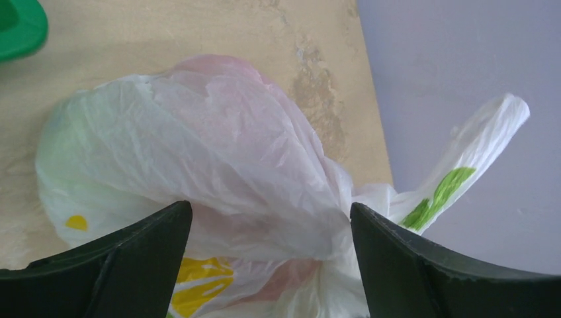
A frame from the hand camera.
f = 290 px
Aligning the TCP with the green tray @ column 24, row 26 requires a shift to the left.
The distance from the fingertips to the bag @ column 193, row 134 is 5 centimeters.
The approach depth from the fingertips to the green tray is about 6 centimeters.
